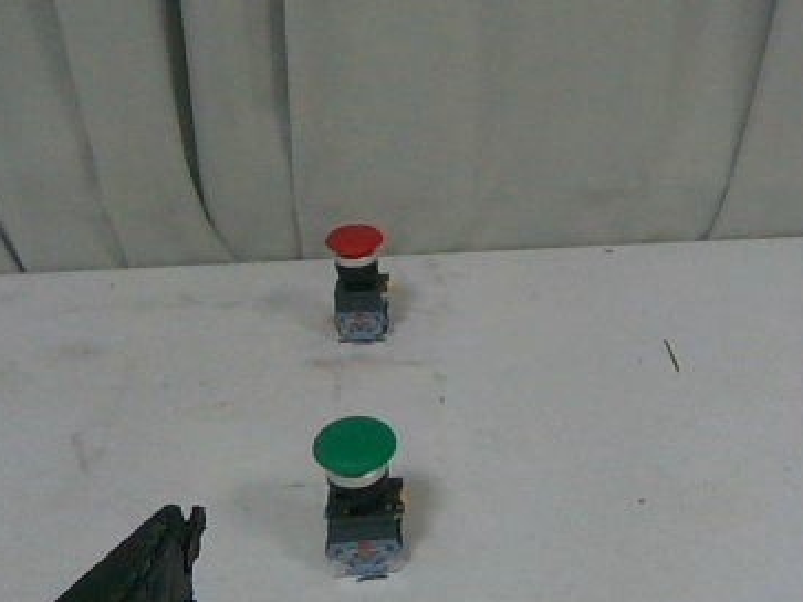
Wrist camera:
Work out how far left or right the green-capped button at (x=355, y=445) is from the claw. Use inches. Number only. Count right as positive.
-2.0
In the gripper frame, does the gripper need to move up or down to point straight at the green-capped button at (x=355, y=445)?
down
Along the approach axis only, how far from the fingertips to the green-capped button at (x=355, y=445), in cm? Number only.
24.3
